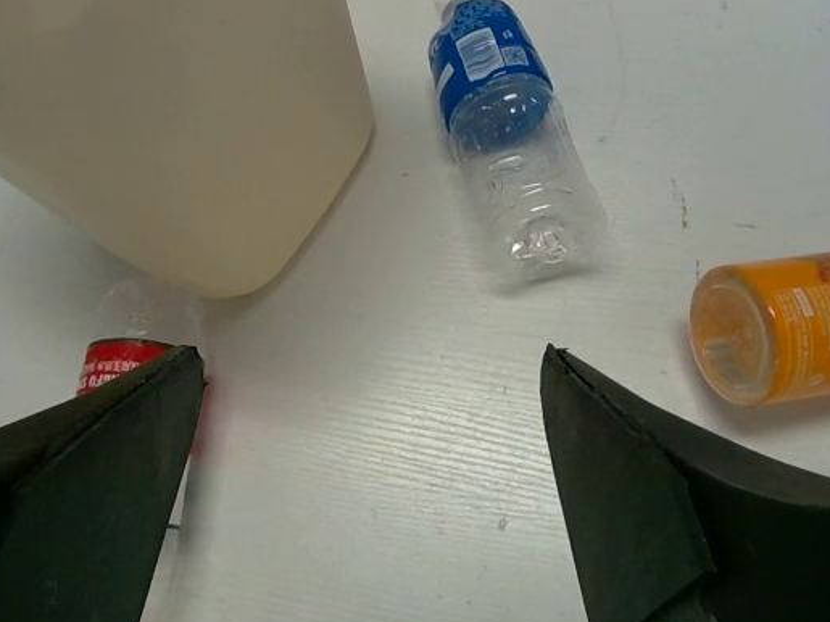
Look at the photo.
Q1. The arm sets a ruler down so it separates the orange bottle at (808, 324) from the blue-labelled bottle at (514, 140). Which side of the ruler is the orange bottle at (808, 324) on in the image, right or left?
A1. right

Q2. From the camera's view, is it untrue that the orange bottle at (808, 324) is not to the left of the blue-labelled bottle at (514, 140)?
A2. no

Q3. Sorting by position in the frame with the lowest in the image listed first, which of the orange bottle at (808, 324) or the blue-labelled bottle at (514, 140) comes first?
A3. the orange bottle

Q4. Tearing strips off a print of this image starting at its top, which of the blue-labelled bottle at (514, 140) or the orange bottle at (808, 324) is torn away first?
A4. the blue-labelled bottle

